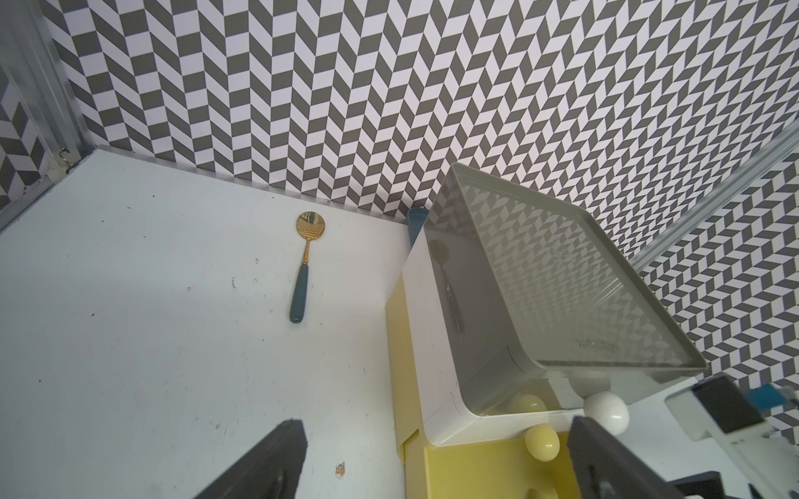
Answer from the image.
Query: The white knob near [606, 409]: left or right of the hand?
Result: right
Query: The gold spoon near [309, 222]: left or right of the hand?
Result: left
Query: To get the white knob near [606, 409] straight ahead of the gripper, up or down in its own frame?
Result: down
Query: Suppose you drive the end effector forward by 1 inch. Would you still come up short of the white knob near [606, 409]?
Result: yes
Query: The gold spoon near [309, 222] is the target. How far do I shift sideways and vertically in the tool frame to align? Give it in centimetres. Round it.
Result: left by 18 centimetres, down by 5 centimetres
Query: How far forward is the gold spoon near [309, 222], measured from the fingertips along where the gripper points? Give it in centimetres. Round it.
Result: 35 centimetres
